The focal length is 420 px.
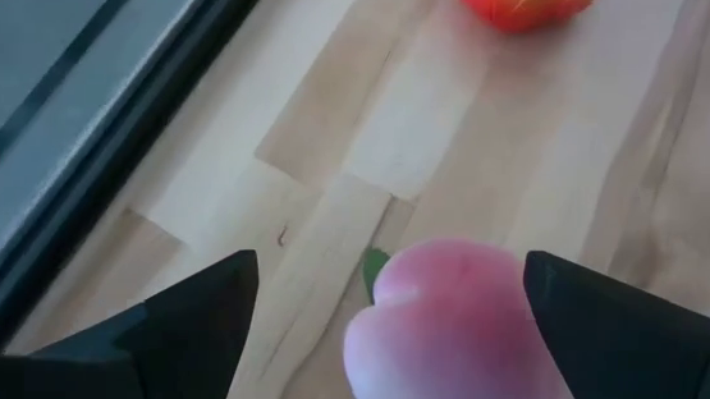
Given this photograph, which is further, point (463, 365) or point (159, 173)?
point (159, 173)

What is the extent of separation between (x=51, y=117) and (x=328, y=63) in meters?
0.165

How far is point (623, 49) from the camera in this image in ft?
0.692

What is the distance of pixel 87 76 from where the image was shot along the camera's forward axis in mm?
244

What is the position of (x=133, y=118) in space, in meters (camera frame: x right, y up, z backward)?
(-0.117, 0.043, -0.217)

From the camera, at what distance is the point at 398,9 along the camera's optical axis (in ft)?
0.762

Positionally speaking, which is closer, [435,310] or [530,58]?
[435,310]

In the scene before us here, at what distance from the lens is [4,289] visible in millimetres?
195

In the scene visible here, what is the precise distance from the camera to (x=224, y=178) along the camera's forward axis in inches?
8.36

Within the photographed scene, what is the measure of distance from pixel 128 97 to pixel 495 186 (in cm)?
19.7

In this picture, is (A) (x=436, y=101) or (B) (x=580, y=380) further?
(A) (x=436, y=101)

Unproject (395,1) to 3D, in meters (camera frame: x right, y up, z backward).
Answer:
(0.023, 0.113, -0.234)

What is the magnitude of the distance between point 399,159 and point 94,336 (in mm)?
161

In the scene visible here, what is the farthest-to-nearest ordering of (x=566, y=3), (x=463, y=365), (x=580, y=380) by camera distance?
(x=566, y=3), (x=463, y=365), (x=580, y=380)

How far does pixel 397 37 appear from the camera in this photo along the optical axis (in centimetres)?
22.7

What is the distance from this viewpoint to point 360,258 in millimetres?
192

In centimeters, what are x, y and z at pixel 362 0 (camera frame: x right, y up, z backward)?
(0.4, 11.5, -23.7)

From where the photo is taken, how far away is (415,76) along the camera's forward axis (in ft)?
0.717

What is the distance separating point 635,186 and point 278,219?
0.168m

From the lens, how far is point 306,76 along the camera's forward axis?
22.5 centimetres

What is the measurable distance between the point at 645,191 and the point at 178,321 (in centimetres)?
20.3

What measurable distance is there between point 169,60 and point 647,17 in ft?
0.844

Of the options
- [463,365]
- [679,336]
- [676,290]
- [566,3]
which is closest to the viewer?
[679,336]
